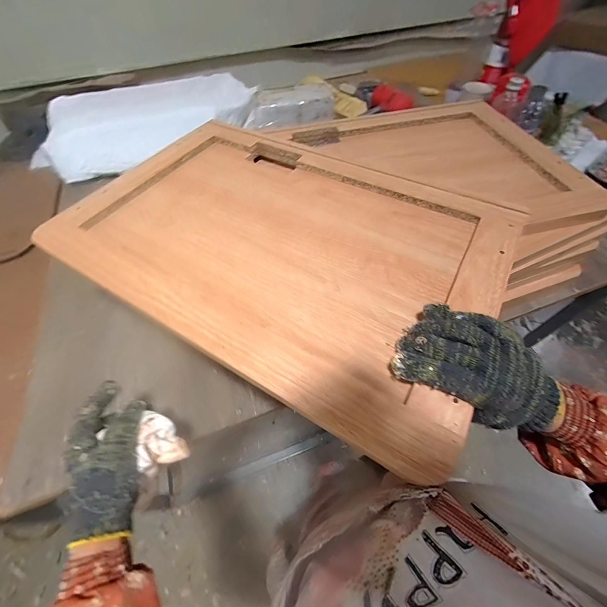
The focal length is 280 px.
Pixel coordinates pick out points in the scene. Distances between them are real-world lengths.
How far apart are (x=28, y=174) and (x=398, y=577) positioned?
1.175 metres

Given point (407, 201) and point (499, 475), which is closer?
point (407, 201)

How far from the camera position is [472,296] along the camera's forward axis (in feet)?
1.020

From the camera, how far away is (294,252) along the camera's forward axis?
0.374 meters

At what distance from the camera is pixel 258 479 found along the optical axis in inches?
43.72

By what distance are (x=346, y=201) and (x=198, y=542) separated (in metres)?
1.242

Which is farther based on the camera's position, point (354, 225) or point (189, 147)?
point (189, 147)

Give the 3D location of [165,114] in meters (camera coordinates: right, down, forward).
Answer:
(-0.379, -0.519, 0.777)

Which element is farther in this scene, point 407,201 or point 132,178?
point 132,178

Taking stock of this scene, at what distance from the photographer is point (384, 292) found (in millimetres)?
335

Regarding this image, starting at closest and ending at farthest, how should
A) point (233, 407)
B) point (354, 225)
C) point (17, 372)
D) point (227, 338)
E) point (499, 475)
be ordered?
1. point (227, 338)
2. point (354, 225)
3. point (233, 407)
4. point (17, 372)
5. point (499, 475)

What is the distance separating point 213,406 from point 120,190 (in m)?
0.369

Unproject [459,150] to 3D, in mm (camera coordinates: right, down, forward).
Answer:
(288, -283, 525)

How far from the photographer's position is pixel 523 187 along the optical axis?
0.485 m

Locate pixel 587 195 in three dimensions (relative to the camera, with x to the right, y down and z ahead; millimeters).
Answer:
(438, -166, 437)

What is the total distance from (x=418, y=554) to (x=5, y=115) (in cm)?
141.1

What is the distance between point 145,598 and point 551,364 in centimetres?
167.8

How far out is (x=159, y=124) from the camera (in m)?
0.765

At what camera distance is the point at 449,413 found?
0.805ft

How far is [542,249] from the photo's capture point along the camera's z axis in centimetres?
43.0

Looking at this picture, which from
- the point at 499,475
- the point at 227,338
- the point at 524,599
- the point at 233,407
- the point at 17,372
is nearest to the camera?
the point at 524,599

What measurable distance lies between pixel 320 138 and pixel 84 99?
2.375ft

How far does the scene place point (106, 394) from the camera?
0.330m
